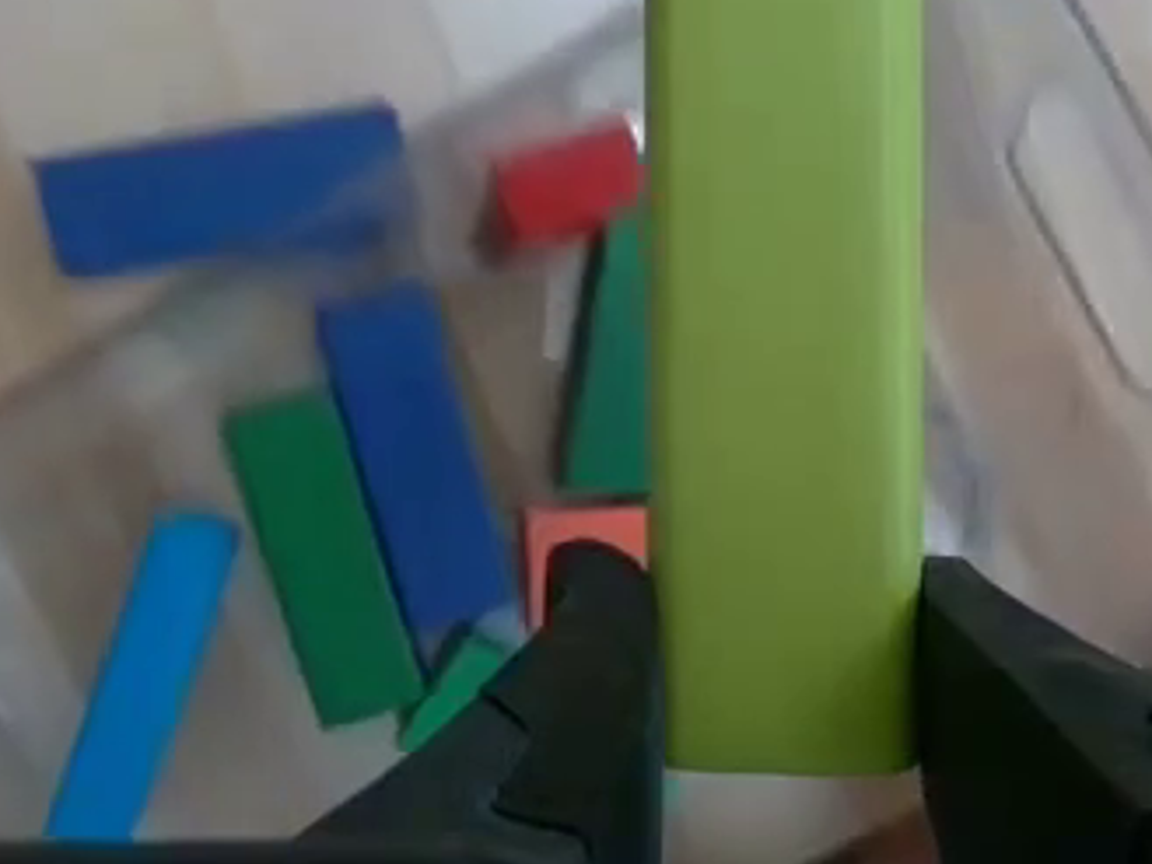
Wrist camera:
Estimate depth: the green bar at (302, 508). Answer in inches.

roughly 9.7in

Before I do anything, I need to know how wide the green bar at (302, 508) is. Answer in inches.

roughly 0.9in

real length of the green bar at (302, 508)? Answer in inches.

roughly 2.9in

